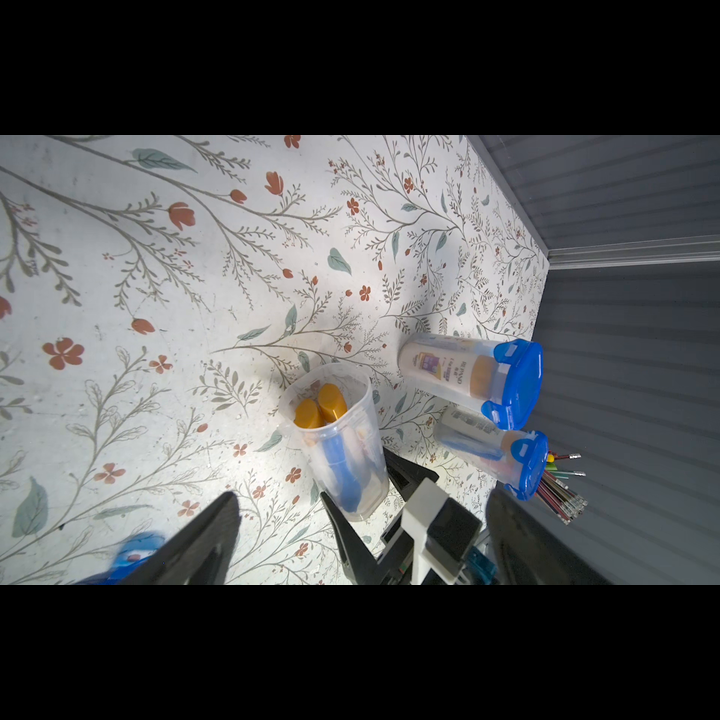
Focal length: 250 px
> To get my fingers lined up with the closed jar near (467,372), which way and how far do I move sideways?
My estimate is 114 mm right.
